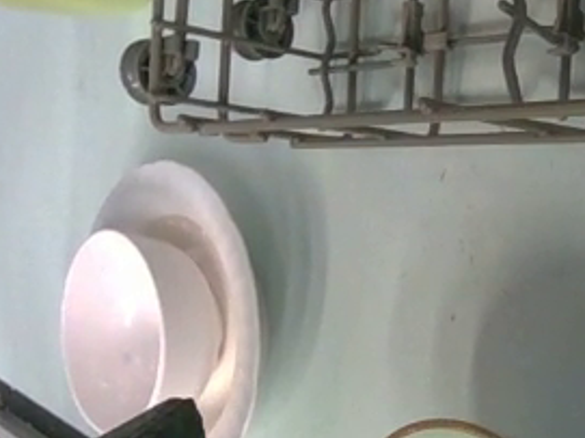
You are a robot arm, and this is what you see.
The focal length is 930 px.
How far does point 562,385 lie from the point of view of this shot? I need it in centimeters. Depth: 35.6 centimeters.
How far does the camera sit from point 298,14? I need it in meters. It's about 0.491 meters away.
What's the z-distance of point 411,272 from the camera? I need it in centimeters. Maybe 42.5 centimeters.
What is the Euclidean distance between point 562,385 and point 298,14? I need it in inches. Just about 9.4 inches.
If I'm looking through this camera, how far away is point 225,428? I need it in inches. About 19.0 inches from the camera.
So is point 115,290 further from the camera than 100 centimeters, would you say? no
